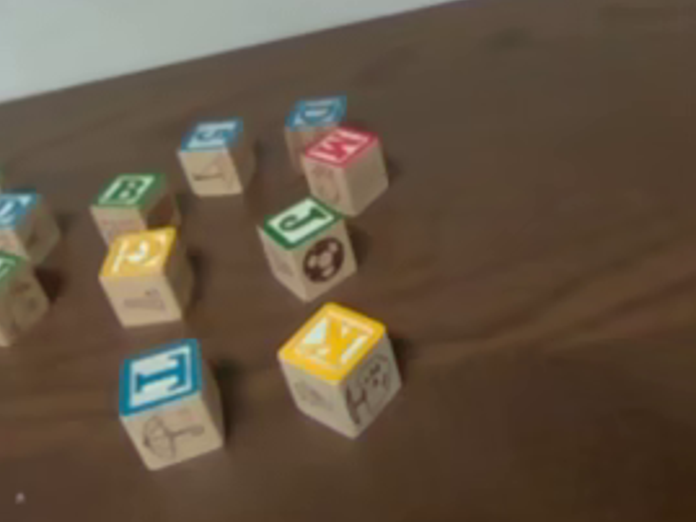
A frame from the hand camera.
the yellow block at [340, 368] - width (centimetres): 4.2
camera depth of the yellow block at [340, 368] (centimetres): 29.0
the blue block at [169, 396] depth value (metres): 0.294
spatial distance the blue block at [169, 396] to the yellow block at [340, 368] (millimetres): 61
